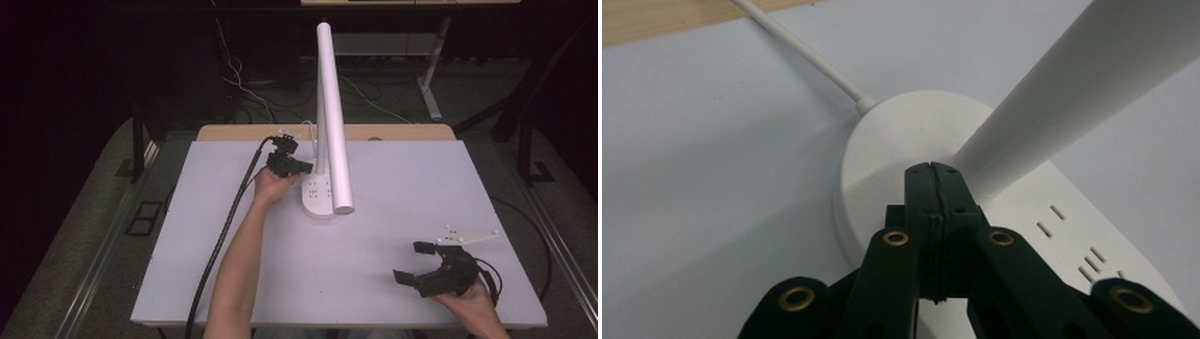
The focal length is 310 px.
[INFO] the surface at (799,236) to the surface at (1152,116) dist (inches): 11.1
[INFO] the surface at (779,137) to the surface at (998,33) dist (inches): 7.2
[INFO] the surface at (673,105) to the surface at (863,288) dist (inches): 5.4
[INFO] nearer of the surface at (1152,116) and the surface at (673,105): surface at (673,105)
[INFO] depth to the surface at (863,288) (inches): 2.2
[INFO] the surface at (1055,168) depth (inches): 5.7
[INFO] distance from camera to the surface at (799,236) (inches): 5.1
